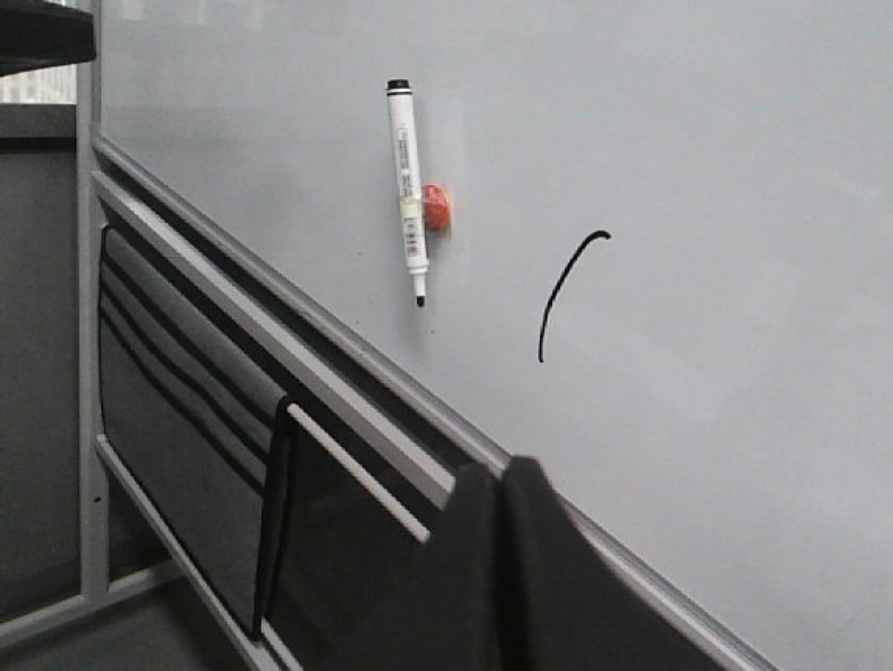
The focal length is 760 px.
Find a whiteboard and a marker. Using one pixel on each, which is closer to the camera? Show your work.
Whiteboard: at (758, 397), depth ≈ 33.9 cm
Marker: at (399, 92), depth ≈ 44.1 cm
Comparison: 33.9 < 44.1
Answer: whiteboard
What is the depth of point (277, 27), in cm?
55.8
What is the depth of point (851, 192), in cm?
30.0
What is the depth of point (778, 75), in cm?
31.3
